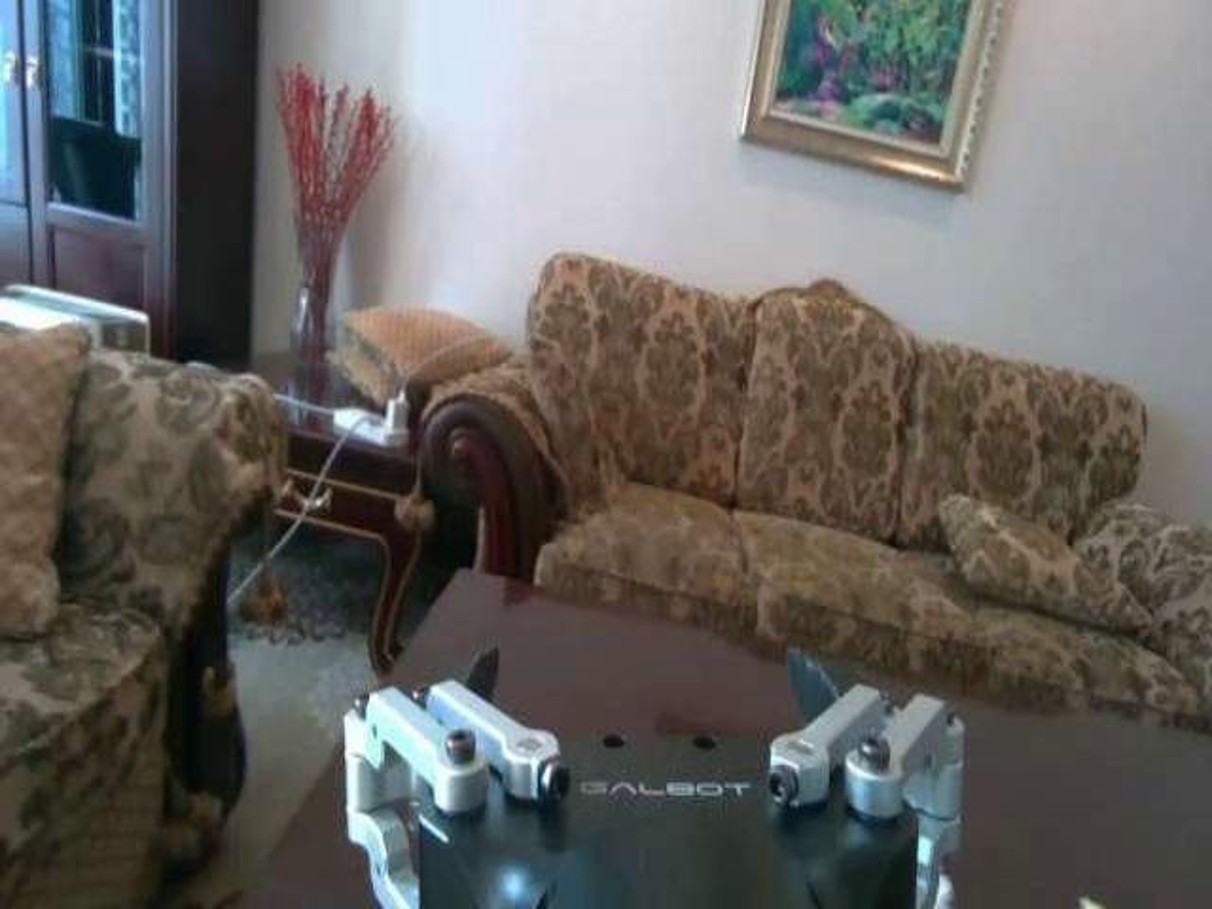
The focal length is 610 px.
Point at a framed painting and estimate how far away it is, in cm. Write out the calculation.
Location: (873, 84)
Endpoints: (756, 50), (984, 95)
Span in pixels = sqrt((984 - 756)^2 + (95 - 50)^2) = 232 px
Real span ≈ 78.3 cm
Distance from the camera = focal length * real span / span in pixels = 610 * 78.3 / 232 = 205.9 cm
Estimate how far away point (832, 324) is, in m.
1.99
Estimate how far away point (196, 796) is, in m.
1.02
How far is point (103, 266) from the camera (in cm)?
197.6
